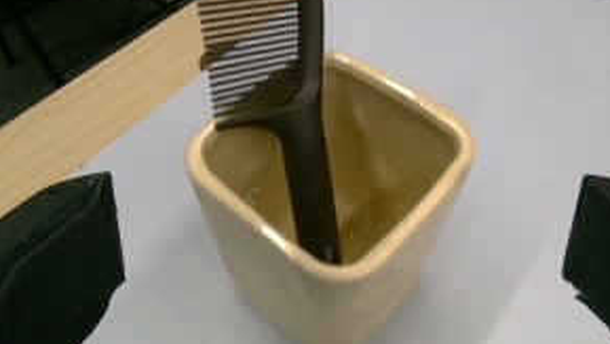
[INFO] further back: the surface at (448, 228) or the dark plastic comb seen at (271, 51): The surface at (448, 228)
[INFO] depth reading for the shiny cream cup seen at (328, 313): 15.5 cm
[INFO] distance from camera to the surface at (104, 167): 29.7 cm
